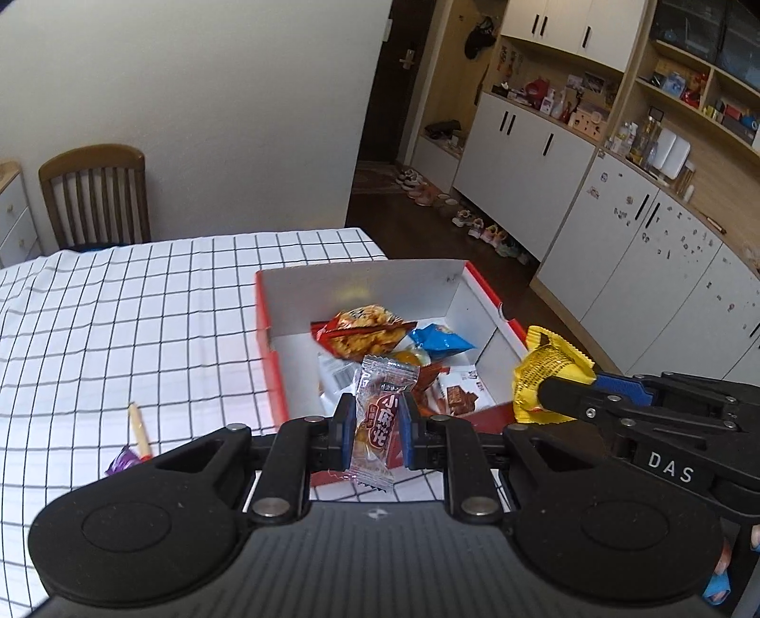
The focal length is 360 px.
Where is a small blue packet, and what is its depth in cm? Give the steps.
Location: (436, 340)
Opposite edges: (435, 324), (446, 357)
Size in the image = √((446 - 435)² + (357 - 324)²) = 35 px
Physical size ≈ 4.4 cm
Distance from the camera = focal length · physical size / size in the image = 360 · 4.4 / 35 = 45.3 cm
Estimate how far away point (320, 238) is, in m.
0.624
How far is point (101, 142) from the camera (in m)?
0.785
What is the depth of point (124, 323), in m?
0.398
